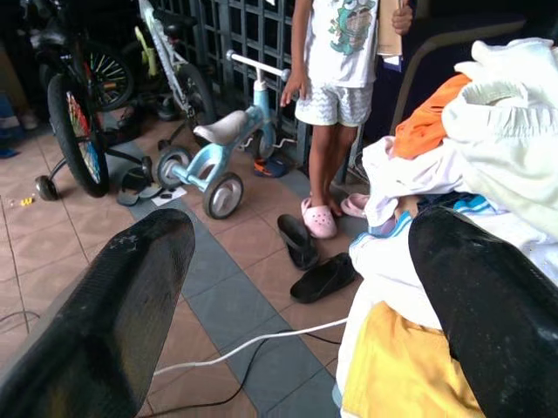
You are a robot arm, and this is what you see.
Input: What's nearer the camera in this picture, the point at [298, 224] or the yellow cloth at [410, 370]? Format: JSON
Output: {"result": "yellow cloth at [410, 370]"}
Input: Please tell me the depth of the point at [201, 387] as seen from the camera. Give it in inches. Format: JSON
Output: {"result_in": 33.9}
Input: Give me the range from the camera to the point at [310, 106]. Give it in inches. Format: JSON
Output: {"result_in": 39.8}
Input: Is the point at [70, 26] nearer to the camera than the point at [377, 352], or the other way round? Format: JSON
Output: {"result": "point at [377, 352]"}
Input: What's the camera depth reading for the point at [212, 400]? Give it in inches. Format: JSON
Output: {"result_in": 33.4}
